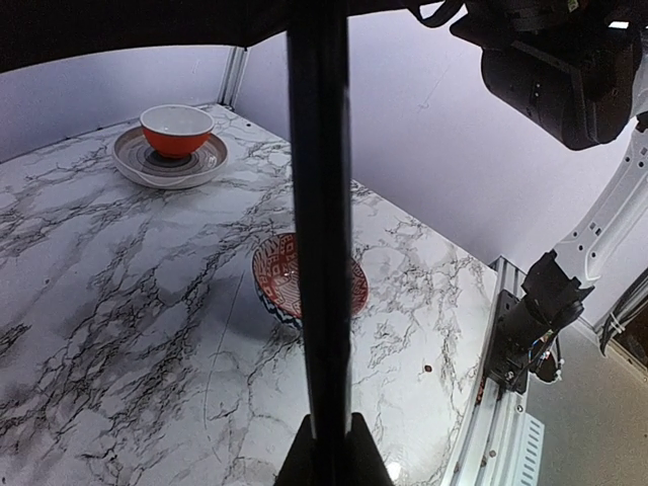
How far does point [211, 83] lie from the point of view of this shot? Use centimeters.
Approximately 70.1 centimeters.

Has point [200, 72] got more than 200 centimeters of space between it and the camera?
no

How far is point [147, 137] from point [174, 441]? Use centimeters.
About 40.7 centimeters.

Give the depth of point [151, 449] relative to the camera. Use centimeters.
That's 20.7 centimeters.

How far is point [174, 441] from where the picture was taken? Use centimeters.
Approximately 21.9 centimeters.

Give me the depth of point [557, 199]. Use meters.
It's 0.530 meters away.

